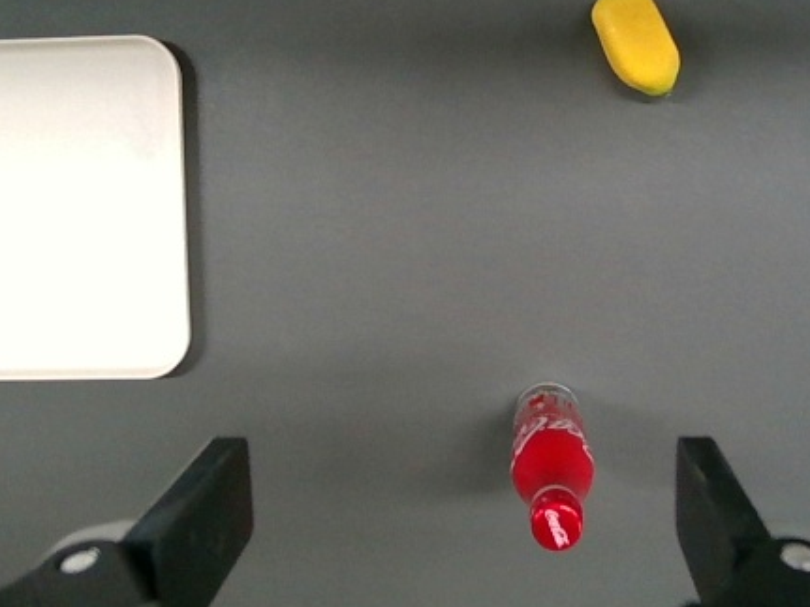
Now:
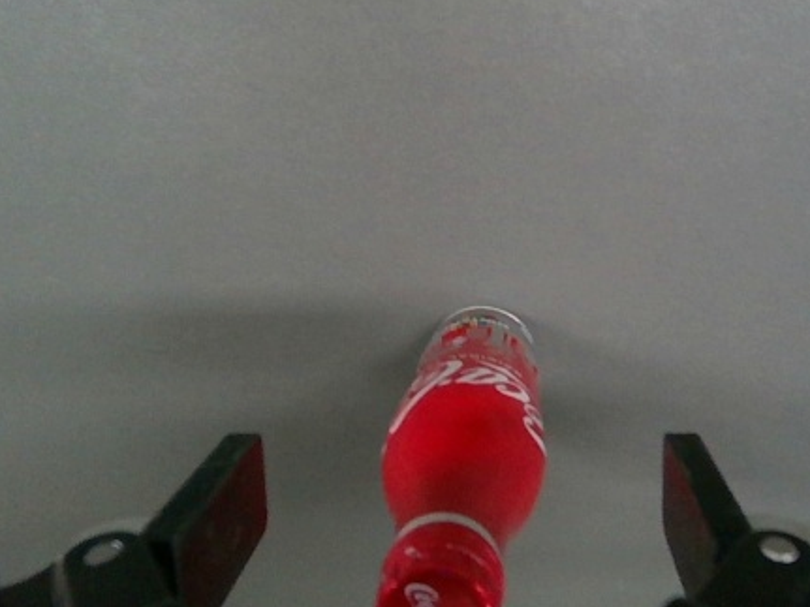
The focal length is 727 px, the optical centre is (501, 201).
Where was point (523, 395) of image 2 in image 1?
[580, 434]
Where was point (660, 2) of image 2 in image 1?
[648, 203]
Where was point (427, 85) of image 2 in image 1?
[513, 253]
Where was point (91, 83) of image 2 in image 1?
[315, 255]
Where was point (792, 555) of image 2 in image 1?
on the gripper
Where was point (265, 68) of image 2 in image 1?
[418, 245]
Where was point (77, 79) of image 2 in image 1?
[307, 253]
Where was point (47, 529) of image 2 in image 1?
[285, 523]
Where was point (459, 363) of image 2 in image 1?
[546, 418]
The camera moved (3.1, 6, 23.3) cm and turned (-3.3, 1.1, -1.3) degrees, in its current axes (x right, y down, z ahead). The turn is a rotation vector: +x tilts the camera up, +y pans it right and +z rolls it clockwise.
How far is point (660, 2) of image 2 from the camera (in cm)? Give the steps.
Match in image 1: (648, 203)
Lens distortion: small
Corrected for the turn = (648, 203) rotated by (3.3, -1.1, 1.3) degrees = (634, 164)
Shift in y = 164 - 2 = 162 px
Pixels from centre = 164 - 201 = -37 px
Depth = (focal length * move down - pixels from centre * move ahead) / shift = (727 * 6 - (-37) * 23.3) / 162 = (4362 - (-862.1)) / 162 = 5224.1 / 162 = 32.2 cm
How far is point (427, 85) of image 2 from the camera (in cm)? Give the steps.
Match in image 1: (513, 253)
Lens distortion: small
Corrected for the turn = (513, 253) rotated by (3.3, -1.1, 1.3) degrees = (498, 211)
Shift in y = 211 - 85 = 126 px
Pixels from centre = 211 - 201 = 10 px
Depth = (focal length * move down - pixels from centre * move ahead) / shift = (727 * 6 - 10 * 23.3) / 126 = (4362 - 233) / 126 = 4129 / 126 = 32.8 cm
